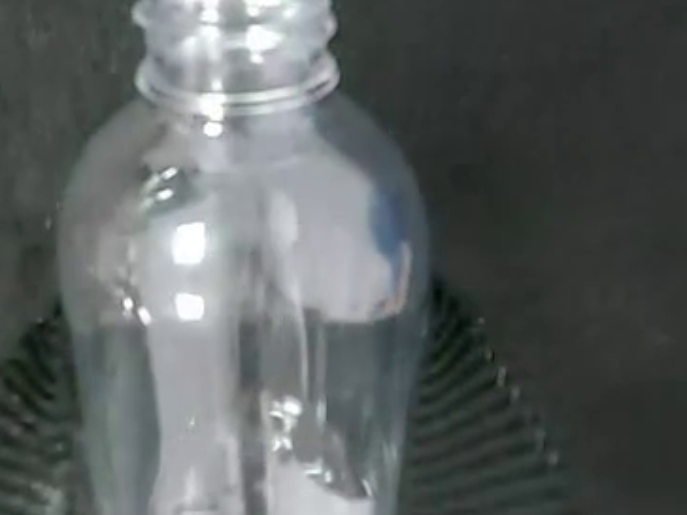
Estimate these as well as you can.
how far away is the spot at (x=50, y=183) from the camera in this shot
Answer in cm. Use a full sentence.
The estimated depth of the spot at (x=50, y=183) from the camera is 15.0 cm.
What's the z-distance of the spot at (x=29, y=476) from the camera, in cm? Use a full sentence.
The scene depth at the spot at (x=29, y=476) is 9.3 cm.
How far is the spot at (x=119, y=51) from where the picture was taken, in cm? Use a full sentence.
The camera is separated from the spot at (x=119, y=51) by 14.6 cm.
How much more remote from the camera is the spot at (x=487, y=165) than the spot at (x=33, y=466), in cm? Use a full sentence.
In this image, the spot at (x=487, y=165) is behind the spot at (x=33, y=466) by roughly 6.8 cm.
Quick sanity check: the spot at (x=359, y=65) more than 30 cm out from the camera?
No.
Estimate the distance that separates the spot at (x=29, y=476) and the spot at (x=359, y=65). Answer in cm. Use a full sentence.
The spot at (x=359, y=65) lies at a distance from the spot at (x=29, y=476) of about 9.1 cm.
